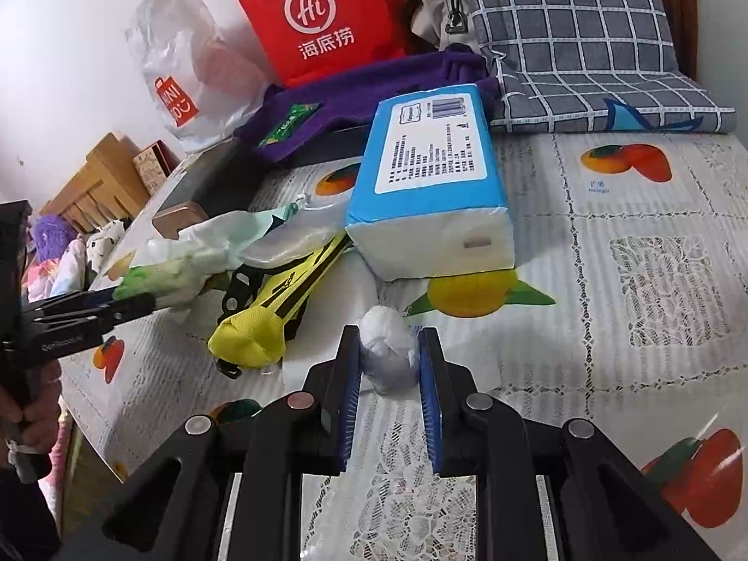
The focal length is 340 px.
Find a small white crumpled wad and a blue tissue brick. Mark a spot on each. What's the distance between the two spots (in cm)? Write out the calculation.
Small white crumpled wad: pixel (386, 348), depth ≈ 11.1 cm
Blue tissue brick: pixel (431, 185), depth ≈ 17.9 cm
Offset in the image plane ≈ 7.3 cm
Depth offset = 17.9 - 11.1 = 6.8 cm
Distance = sqrt(offset in the image plane^2 + depth offset^2) = sqrt(7.3^2 + 6.8^2) = 10.0 cm
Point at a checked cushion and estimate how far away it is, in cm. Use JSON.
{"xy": [573, 16], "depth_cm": 28.3}
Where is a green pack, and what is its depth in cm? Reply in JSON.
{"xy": [164, 278], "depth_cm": 23.5}
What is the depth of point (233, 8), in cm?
48.5
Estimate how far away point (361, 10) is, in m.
0.393
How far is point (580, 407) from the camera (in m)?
0.129
